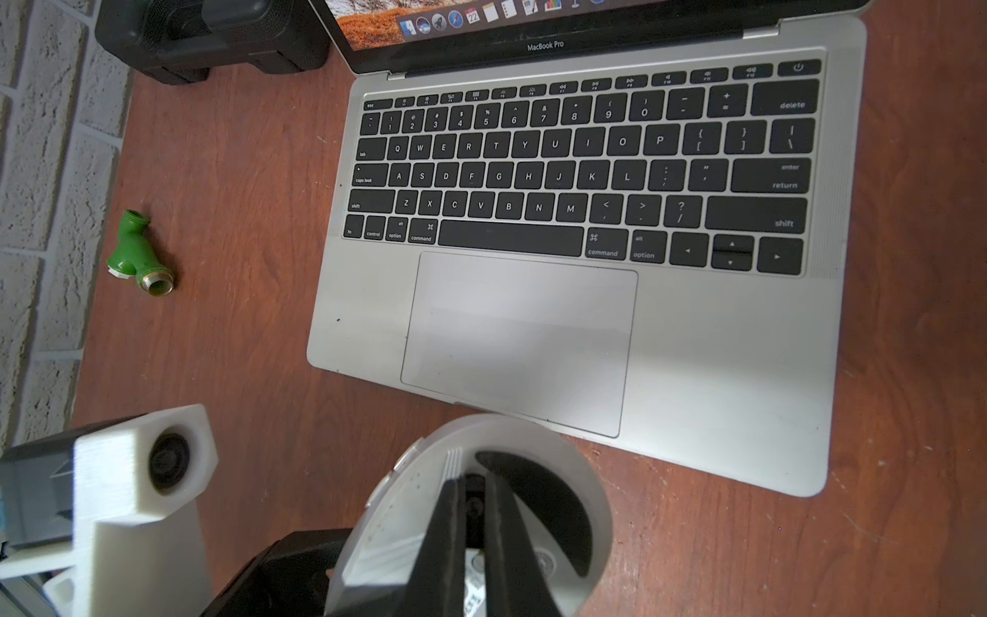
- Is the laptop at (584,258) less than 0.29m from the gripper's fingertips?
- yes
